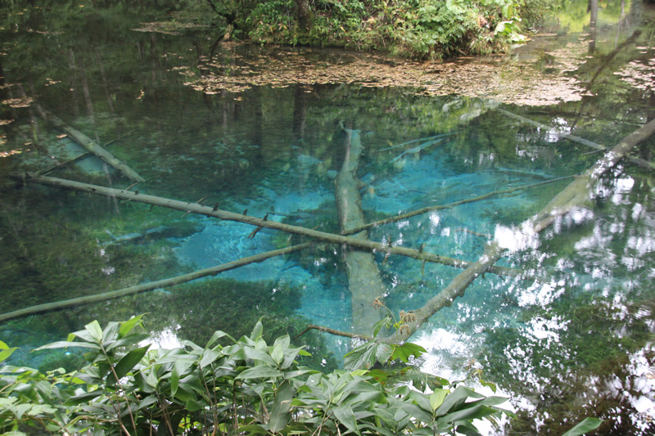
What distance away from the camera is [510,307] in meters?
2.73

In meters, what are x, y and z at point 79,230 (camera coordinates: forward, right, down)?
(3.69, -2.18, 0.11)

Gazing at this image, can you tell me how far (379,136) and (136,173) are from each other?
2945mm

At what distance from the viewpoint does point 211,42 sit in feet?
36.1

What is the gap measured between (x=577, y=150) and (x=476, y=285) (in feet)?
9.66

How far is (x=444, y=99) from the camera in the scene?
6688 mm

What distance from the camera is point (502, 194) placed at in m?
4.04

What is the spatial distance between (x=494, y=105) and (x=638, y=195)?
274cm

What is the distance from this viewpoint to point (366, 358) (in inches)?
59.7

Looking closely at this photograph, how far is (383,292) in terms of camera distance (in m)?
2.89

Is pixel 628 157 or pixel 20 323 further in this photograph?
pixel 628 157

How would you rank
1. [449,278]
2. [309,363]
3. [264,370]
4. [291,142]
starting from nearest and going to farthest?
1. [264,370]
2. [309,363]
3. [449,278]
4. [291,142]

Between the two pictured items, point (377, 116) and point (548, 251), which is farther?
point (377, 116)

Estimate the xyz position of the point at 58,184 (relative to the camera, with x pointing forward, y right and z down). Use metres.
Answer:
(4.32, -2.76, -0.34)

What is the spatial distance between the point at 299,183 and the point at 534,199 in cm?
230

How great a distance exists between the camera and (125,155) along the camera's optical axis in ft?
16.2

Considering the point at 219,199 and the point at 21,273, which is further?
the point at 219,199

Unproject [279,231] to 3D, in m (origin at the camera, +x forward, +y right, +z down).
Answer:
(3.65, -0.42, 0.12)

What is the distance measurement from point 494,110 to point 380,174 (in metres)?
2.68

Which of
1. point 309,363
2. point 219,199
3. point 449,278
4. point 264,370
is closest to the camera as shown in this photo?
point 264,370

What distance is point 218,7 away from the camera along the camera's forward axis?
12055 millimetres

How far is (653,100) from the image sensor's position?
609cm

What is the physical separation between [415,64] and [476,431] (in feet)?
28.7
